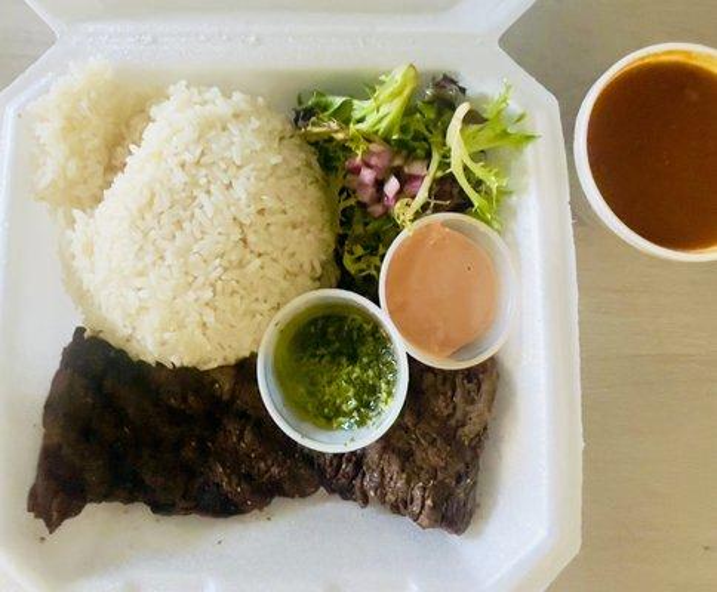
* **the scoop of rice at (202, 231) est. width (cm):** 11
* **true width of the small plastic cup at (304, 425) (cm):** 6
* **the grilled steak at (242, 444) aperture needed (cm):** 6
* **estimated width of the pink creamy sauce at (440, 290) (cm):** 4
